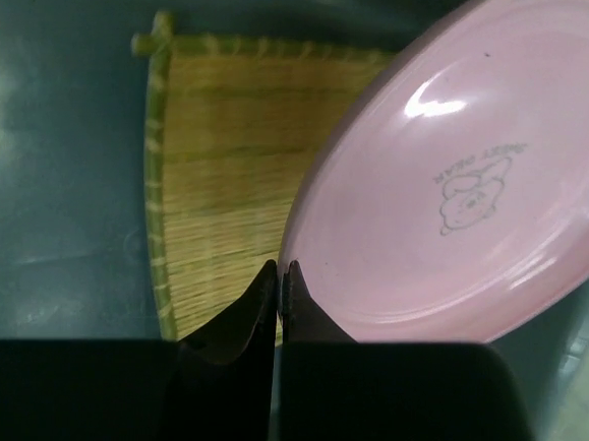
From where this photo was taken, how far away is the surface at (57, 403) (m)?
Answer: approx. 0.031 meters
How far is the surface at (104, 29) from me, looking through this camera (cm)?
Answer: approx. 18.3 centimeters
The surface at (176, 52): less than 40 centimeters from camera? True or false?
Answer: true
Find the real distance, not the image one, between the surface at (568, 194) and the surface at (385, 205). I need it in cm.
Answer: approx. 10.8 centimeters
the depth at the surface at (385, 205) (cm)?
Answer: approx. 15.5 centimeters
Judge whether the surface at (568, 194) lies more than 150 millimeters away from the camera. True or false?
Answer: true
